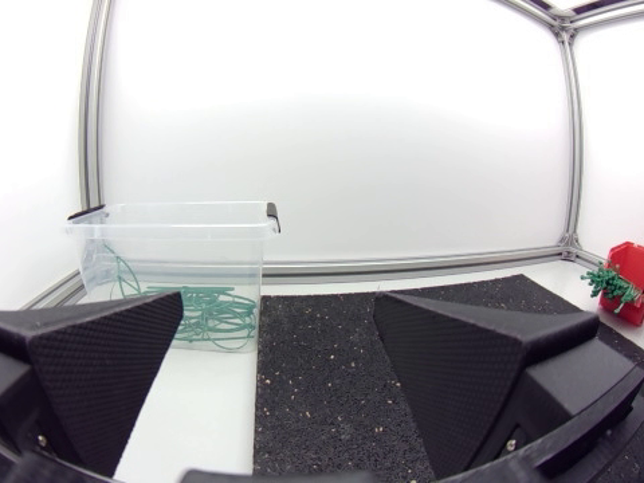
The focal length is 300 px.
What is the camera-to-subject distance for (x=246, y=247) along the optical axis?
1.060 ft

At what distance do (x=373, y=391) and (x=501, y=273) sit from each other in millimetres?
567

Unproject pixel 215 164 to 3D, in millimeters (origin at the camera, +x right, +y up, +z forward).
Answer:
(-213, 155, 570)

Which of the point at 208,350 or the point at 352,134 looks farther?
the point at 352,134

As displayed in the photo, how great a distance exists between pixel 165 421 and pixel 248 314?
16.6 cm

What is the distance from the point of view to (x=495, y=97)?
25.21 inches

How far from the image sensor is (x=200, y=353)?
1.168 feet

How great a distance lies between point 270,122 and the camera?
56.9cm

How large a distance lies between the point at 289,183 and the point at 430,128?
0.346 metres

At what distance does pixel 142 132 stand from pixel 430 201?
2.145ft

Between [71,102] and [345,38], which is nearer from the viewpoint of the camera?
[71,102]

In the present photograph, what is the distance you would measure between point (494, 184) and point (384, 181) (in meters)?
0.326

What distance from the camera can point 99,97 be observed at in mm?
462

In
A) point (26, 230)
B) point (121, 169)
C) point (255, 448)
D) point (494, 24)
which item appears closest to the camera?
point (255, 448)

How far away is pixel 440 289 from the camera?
22.24 inches

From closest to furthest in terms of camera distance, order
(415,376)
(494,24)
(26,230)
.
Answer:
(415,376) → (26,230) → (494,24)

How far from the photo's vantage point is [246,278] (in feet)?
1.110

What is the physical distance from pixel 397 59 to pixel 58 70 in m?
0.706

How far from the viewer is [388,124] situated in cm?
61.2

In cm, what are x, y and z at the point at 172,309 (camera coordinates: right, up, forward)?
(-4.9, -2.3, 9.0)

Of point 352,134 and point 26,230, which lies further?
point 352,134

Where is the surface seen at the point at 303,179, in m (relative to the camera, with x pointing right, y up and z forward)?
(-0.036, 0.127, 0.611)

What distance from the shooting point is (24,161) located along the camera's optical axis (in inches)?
11.66
